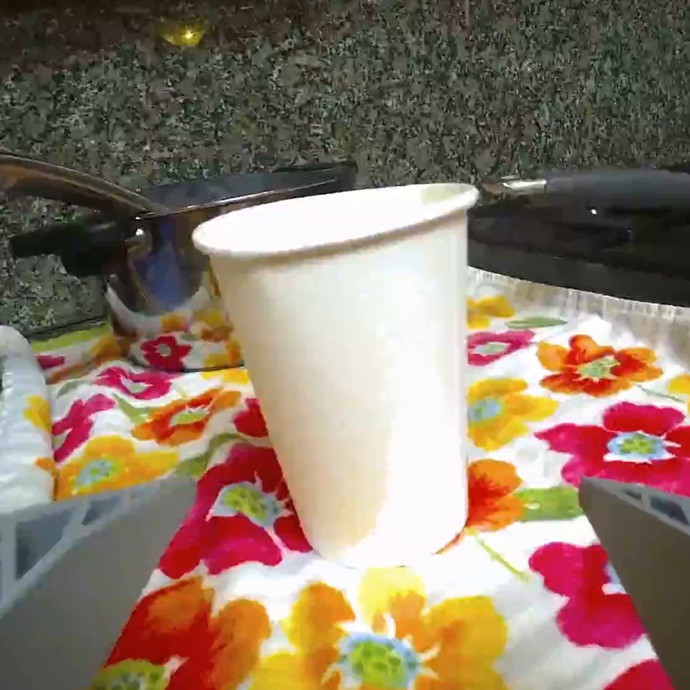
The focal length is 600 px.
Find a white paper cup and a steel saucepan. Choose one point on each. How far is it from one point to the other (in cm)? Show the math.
White paper cup: pixel (345, 290), depth ≈ 14.3 cm
Steel saucepan: pixel (169, 320), depth ≈ 36.9 cm
Difference in the image plane ≈ 12.5 cm
Depth difference = 36.9 − 14.3 = 22.6 cm
Total distance = √(difference in the image plane² + depth difference²) = √(12.5² + 22.6²) = 25.8 cm
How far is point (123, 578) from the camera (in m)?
0.091
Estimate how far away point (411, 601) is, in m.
0.168
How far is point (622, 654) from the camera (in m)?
0.138
